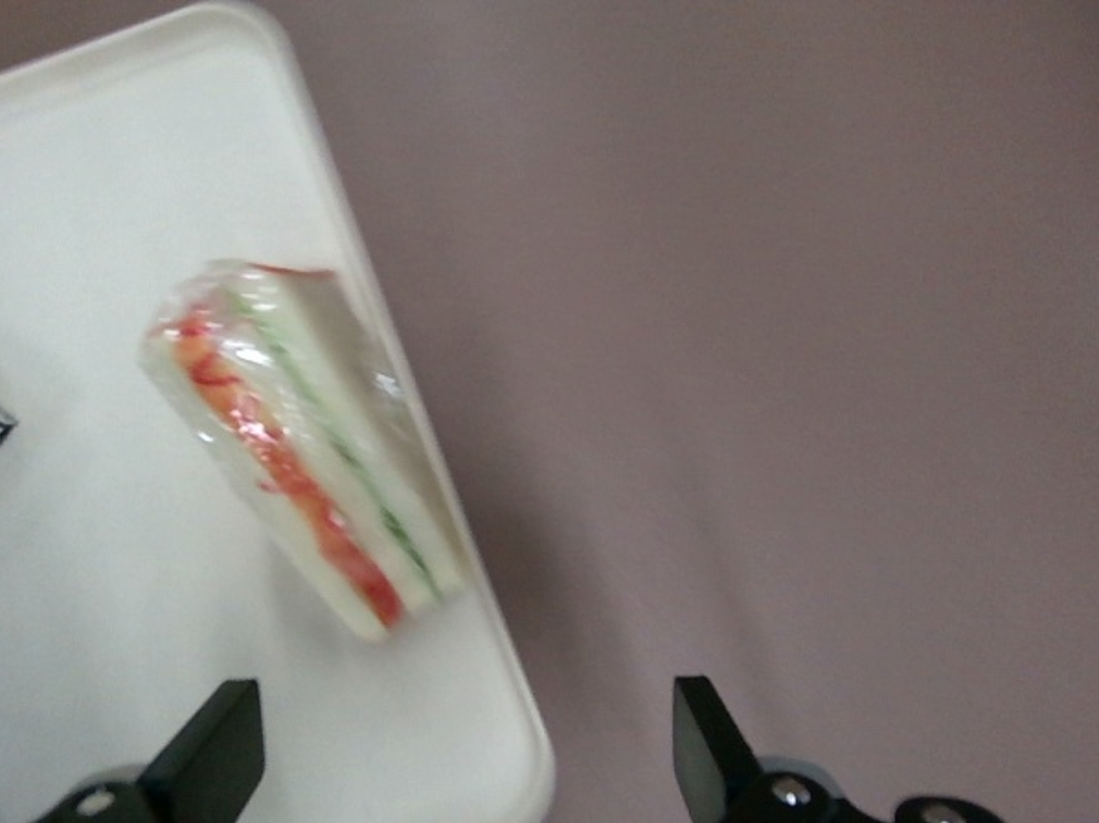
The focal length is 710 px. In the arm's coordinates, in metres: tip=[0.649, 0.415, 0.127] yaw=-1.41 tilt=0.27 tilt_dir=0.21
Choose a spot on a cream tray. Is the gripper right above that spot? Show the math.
Cream tray: pixel (89, 221)
Where the gripper would land: (502, 617)
Gap right in the picture ≈ -0.183 m
Gap up in the picture ≈ 0.177 m
Picture right, in the arm's axes = (cos(yaw), sin(yaw)) = (cos(-1.41), sin(-1.41)) = (0.160, -0.987)
Picture up, in the arm's axes = (-sin(yaw), cos(yaw)) = (0.987, 0.160)
Move = gap right · picture right + gap up · picture up = -0.183 · (0.160, -0.987) + 0.177 · (0.987, 0.160) = (0.145, 0.209) m
Target = tip + move = (0.649, 0.415) + (0.145, 0.209) = (0.794, 0.624) m
Distance to move = √(0.145² + 0.209²) = 0.254 m
Lined up (within 0.02 m)? 0.254 ≥ 0.02, so no
